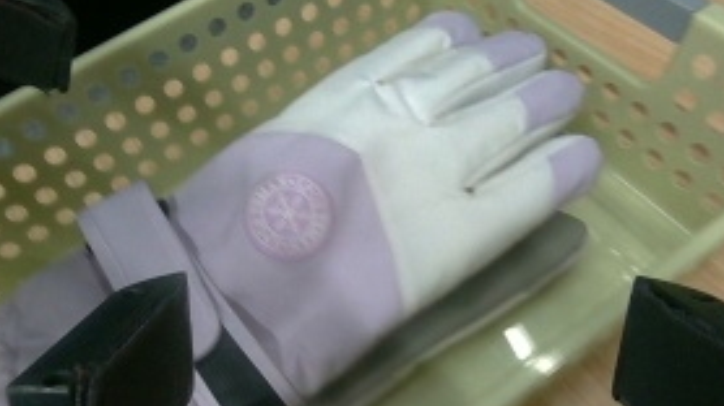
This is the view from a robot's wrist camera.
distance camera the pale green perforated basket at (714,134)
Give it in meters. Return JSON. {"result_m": 0.208}
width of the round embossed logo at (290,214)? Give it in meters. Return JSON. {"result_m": 0.027}
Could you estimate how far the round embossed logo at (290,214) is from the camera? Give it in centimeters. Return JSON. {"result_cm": 18.7}
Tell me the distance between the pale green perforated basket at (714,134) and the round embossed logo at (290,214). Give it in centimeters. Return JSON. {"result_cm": 15.9}
